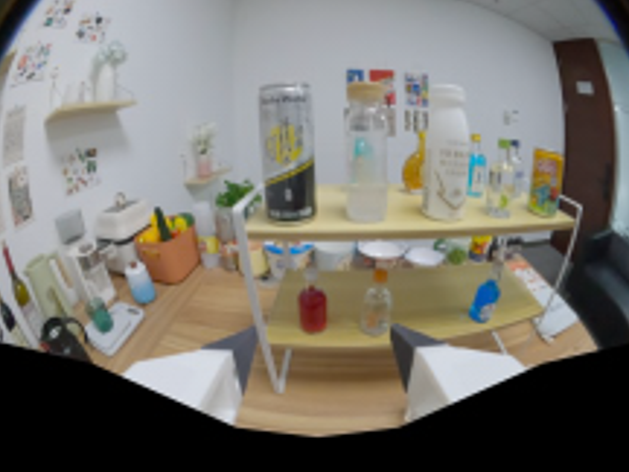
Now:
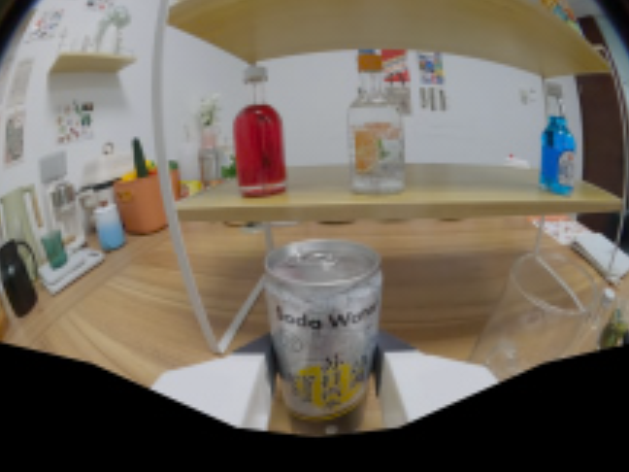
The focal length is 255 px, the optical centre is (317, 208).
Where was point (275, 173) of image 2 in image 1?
[322, 320]
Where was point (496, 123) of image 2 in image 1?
hidden
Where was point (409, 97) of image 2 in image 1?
[394, 119]
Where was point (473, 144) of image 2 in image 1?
hidden
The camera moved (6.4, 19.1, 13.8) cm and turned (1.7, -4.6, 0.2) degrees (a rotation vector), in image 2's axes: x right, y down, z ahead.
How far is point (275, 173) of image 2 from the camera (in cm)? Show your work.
Match in image 1: (322, 320)
Lens distortion: too large to triangulate
Estimated depth ≈ 18.4 cm
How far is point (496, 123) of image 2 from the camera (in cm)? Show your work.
Match in image 1: hidden, so can't triangulate
Estimated depth ≈ 165.5 cm
